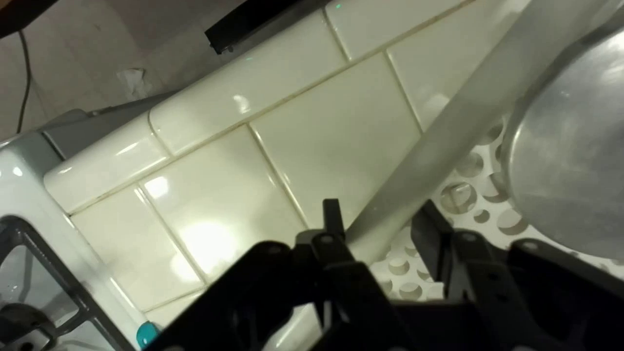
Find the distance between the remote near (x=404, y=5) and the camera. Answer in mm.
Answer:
No remote in view.
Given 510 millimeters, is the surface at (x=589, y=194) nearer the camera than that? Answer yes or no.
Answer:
Yes.
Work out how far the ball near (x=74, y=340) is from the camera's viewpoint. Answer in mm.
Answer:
No ball in this image.
